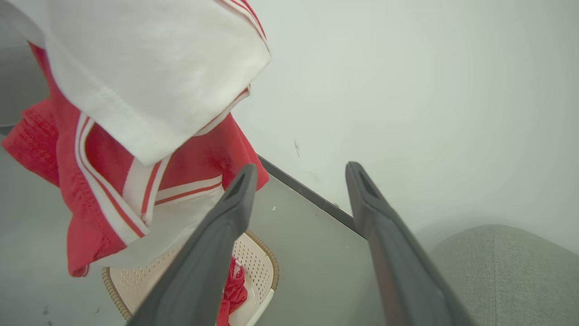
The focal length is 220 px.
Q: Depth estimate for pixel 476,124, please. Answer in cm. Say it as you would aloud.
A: thirty-eight centimetres
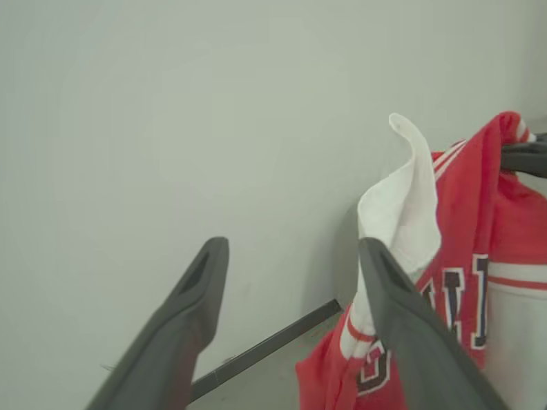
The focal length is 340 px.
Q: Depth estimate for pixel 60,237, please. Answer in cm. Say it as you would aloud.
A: forty-six centimetres
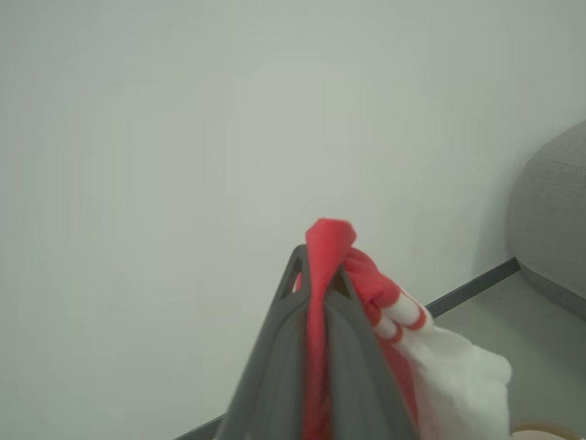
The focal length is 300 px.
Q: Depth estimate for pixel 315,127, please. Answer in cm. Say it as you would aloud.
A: forty-three centimetres
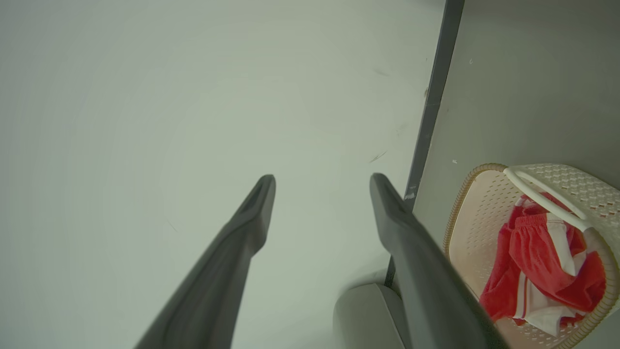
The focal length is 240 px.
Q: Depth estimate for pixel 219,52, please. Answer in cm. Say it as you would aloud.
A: forty-four centimetres
